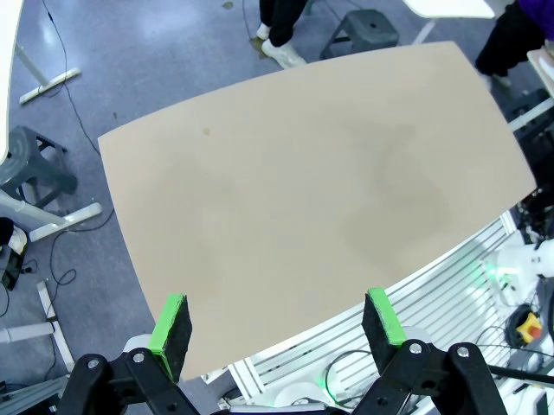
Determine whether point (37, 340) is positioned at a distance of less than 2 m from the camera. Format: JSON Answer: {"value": true}
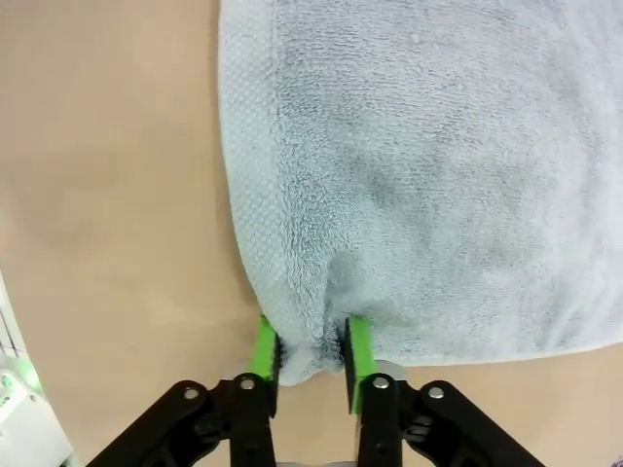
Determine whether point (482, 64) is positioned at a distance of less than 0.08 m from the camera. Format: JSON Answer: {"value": false}
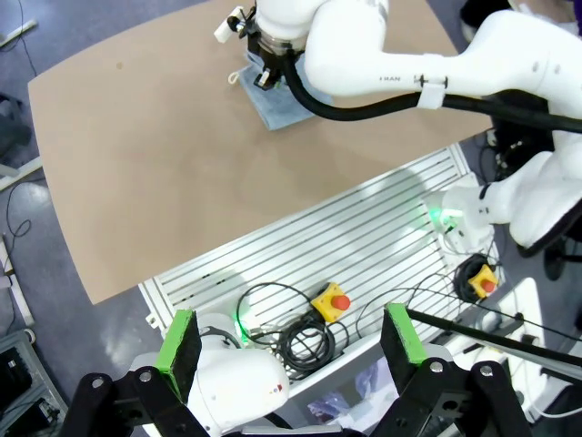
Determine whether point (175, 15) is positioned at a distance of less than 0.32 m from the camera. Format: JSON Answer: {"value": false}
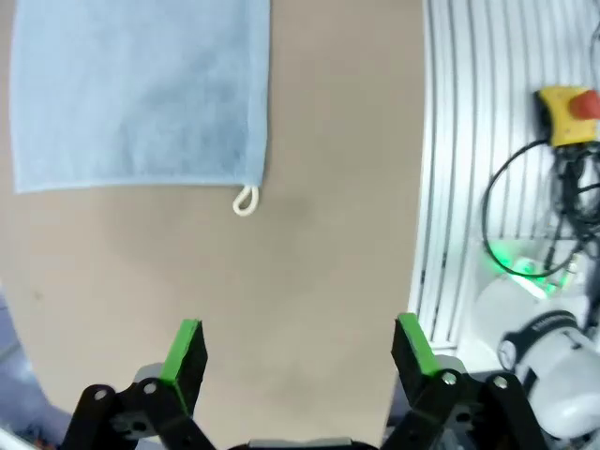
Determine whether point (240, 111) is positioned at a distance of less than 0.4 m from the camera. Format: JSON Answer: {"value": true}
